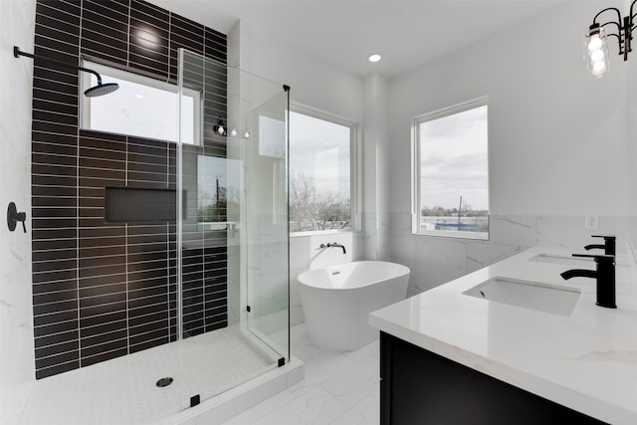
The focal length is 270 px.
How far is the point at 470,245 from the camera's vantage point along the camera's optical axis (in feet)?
9.11

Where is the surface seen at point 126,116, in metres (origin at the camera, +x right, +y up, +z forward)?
(-1.57, 0.78, 2.22)

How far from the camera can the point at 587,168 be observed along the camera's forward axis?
6.98 feet

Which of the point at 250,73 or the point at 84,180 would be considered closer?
the point at 84,180

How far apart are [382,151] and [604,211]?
2061mm

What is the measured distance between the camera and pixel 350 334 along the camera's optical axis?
7.50 ft

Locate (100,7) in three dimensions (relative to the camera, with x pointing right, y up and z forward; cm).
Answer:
(-167, 157, 208)

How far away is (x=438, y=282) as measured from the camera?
3.02m

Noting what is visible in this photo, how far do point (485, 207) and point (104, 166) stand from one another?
11.3 feet

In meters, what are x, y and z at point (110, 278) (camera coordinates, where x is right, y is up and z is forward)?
(-1.64, -0.52, 2.14)

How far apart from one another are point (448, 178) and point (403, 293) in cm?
140

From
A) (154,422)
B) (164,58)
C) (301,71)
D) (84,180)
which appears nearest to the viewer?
(154,422)

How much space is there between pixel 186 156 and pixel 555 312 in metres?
2.24

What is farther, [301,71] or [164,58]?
[301,71]

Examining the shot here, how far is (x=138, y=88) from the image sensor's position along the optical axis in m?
2.31

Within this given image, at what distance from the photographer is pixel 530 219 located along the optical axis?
2.40 meters

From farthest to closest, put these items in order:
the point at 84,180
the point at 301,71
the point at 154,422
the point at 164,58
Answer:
1. the point at 301,71
2. the point at 164,58
3. the point at 84,180
4. the point at 154,422

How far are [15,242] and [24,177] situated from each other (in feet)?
1.44

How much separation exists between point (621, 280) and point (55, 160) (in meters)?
3.27

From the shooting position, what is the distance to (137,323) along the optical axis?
7.42ft

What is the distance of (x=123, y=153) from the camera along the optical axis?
7.17ft

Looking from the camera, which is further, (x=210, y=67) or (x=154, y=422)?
(x=210, y=67)

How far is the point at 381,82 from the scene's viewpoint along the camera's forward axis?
3.45 meters
